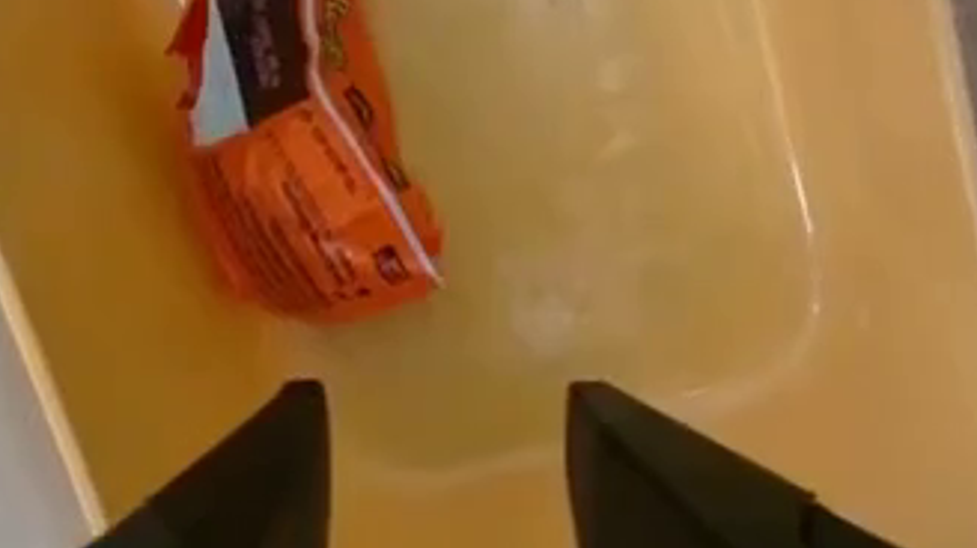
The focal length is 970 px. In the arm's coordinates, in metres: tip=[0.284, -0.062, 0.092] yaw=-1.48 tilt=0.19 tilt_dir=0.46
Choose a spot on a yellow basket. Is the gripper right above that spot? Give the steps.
Yellow basket: pixel (75, 186)
Going straight down, the gripper lands at: (445, 285)
Offset right in the picture ≈ -0.058 m
Offset up in the picture ≈ 0.022 m
Picture right, in the arm's axes = (cos(yaw), sin(yaw)) = (cos(-1.48), sin(-1.48)) = (0.091, -0.996)
Picture up, in the arm's axes = (-sin(yaw), cos(yaw)) = (0.996, 0.091)
Move = offset right * picture right + offset up * picture up = -0.058 * (0.091, -0.996) + 0.022 * (0.996, 0.091) = (0.017, 0.060) m
Target = tip + move = (0.284, -0.062) + (0.017, 0.060) = (0.301, -0.002) m
Distance to move = sqrt(0.017^2 + 0.060^2) = 0.062 m
Lined up (within 0.02 m)? 0.062 >= 0.02, so no
